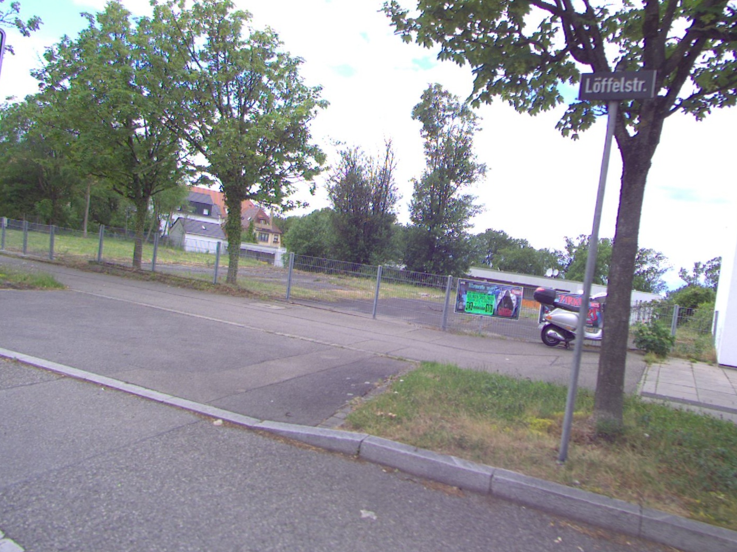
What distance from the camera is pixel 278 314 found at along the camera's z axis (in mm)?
10825

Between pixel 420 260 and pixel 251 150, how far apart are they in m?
24.2

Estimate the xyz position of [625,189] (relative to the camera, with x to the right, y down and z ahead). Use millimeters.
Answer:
(2293, -749, 4461)

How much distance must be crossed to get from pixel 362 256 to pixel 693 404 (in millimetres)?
33466

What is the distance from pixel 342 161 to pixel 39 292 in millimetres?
31080

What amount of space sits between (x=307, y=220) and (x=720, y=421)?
4330 cm

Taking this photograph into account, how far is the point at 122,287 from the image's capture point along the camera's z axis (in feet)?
42.5

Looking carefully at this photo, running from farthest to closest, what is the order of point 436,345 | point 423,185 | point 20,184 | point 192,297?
point 20,184
point 423,185
point 192,297
point 436,345

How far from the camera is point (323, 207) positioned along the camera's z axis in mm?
47674

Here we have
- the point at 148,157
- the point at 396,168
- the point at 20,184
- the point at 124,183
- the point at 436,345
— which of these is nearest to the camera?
the point at 436,345

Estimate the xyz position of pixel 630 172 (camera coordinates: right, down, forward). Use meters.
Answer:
(2.30, -0.87, 4.38)

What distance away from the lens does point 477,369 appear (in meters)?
6.58

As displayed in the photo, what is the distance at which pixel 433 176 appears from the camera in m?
36.6

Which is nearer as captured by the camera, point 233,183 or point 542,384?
point 542,384

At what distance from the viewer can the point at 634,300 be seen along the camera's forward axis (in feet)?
14.6

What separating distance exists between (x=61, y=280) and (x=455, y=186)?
29.0 m

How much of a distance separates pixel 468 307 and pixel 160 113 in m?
9.26

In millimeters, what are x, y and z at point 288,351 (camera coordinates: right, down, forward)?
(-1095, 1004, 7334)

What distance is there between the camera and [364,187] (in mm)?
38302

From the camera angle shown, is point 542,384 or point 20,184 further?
point 20,184

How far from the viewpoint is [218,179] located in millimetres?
15117

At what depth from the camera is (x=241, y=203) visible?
1559 cm

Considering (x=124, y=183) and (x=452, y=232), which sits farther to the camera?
(x=452, y=232)
